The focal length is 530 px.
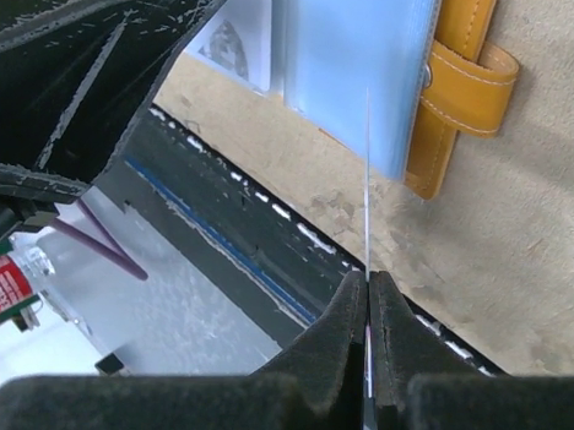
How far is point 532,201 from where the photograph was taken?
16.1 centimetres

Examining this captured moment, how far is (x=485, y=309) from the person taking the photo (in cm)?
20.1

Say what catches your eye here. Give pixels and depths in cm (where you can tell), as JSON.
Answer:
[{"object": "held card", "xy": [368, 186]}, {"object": "strap", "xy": [464, 82], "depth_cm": 14.5}]

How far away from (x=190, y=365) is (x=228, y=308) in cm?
17.3

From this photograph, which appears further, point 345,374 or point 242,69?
point 242,69

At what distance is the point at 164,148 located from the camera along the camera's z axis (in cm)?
34.6

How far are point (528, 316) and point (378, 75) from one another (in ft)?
0.34

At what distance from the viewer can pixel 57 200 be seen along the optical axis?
6.88 inches

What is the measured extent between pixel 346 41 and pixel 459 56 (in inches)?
1.77

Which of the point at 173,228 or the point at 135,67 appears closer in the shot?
the point at 135,67

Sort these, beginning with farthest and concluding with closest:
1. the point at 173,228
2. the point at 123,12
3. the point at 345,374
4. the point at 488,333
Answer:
the point at 173,228
the point at 488,333
the point at 123,12
the point at 345,374

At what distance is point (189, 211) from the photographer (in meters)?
0.36

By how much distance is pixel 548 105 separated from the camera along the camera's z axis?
14.3 cm

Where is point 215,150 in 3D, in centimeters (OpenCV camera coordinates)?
(-3.8, -3.6, 30.7)

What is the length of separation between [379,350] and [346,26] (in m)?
0.12

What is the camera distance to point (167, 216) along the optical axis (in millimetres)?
385

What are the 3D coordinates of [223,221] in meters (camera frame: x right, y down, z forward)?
(-0.037, 0.004, 0.331)

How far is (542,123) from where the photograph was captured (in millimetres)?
146
